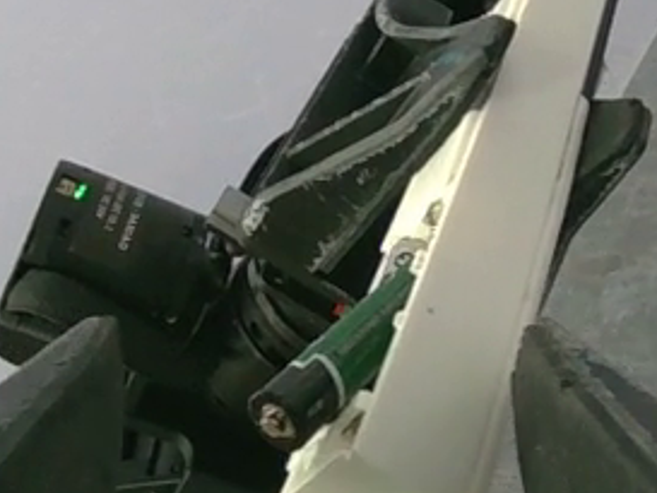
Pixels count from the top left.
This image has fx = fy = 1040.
(1) Which is closest to the camera between the surface at (610, 402) and the surface at (427, 205)?
Solution: the surface at (610, 402)
(2) Which is closest to the camera between the surface at (150, 465) and the surface at (32, 270)?
Solution: the surface at (32, 270)
(3) Which is closest to the camera between the surface at (275, 179) and the surface at (174, 193)?
Solution: the surface at (275, 179)
(4) Work out how far the surface at (174, 193) is from the surface at (275, 179). (in mm) Roughly is fine.
Solution: ~497 mm
